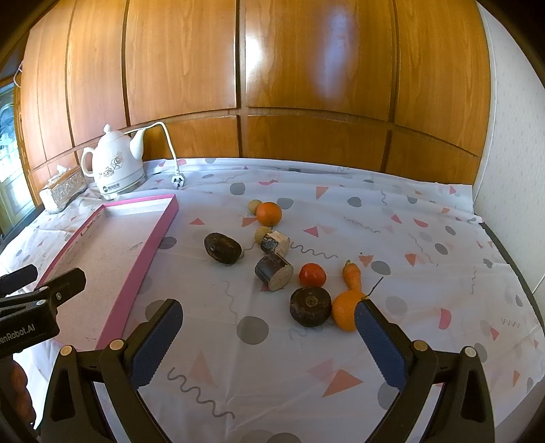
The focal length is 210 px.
Query: Which edge of the image, right or left, should be trimmed inward to remove the red tomato at pixel column 312, row 274 while keeping the dark oval fruit at pixel column 221, row 249?
Result: right
Query: If the camera were centred on the dark oval fruit at pixel column 221, row 249 and should pan to centre the dark round fruit at pixel column 310, row 306, which pan direction would be an error, right or left?
Result: left
